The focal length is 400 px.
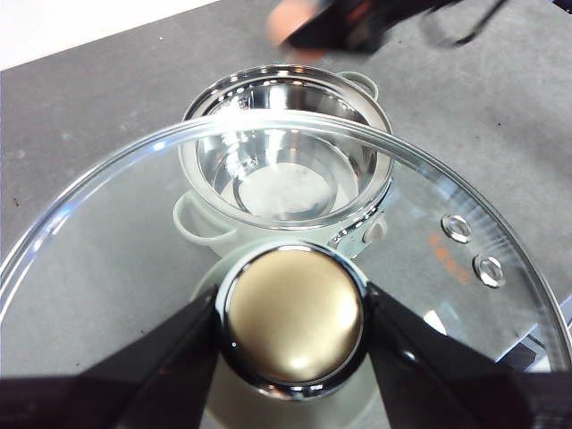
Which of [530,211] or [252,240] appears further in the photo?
[530,211]

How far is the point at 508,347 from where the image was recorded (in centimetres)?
46.9

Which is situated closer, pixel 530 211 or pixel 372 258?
pixel 372 258

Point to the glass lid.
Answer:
(116, 223)

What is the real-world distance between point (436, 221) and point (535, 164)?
20.5 cm

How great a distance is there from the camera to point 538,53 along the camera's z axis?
767 mm

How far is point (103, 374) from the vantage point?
0.075 metres

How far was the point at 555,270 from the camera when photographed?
1.734 feet

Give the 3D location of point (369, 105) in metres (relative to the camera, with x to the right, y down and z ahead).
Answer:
(0.092, -0.133, 0.489)

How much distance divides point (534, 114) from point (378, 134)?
60.1cm

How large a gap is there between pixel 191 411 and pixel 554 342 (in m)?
0.146

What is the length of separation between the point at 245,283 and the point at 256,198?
0.312 meters

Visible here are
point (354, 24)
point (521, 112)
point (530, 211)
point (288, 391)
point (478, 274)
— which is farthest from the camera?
point (521, 112)

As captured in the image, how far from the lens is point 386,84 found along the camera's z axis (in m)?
0.705

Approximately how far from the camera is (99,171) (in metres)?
0.177

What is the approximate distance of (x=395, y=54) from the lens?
29.48 inches

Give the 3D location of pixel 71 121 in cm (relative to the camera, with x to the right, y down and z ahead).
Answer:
(-34.2, -14.5, 63.3)

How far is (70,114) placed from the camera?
64.0 centimetres
